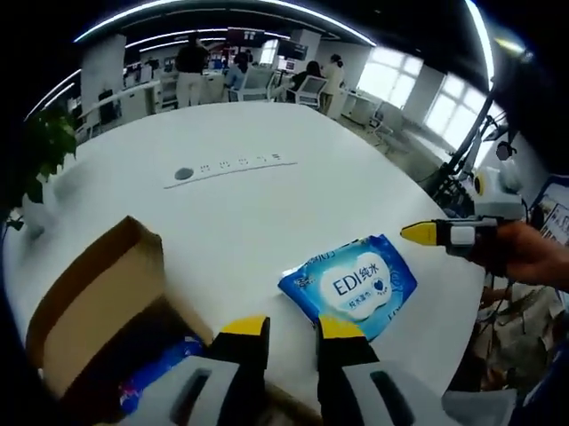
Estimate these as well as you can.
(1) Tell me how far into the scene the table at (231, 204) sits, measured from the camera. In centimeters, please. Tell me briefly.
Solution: Somewhere near 29.3 centimeters.
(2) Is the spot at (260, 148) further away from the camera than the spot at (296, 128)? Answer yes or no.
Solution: no
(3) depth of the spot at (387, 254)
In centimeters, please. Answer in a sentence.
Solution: I'd estimate 25.0 centimeters.
